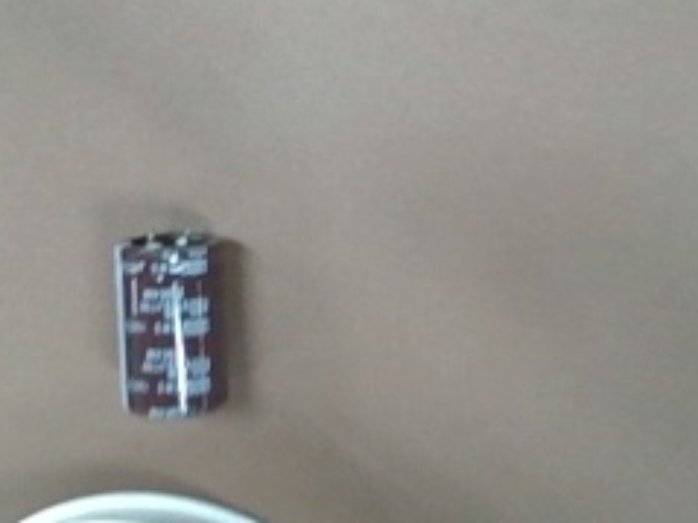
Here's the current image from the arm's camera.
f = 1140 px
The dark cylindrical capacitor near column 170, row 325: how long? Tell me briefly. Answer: It comes to about 5.0 centimeters.
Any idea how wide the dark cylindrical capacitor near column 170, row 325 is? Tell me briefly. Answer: Roughly 2.7 centimeters.
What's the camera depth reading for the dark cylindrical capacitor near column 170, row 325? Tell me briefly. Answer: Estimated at 29.8 centimeters.
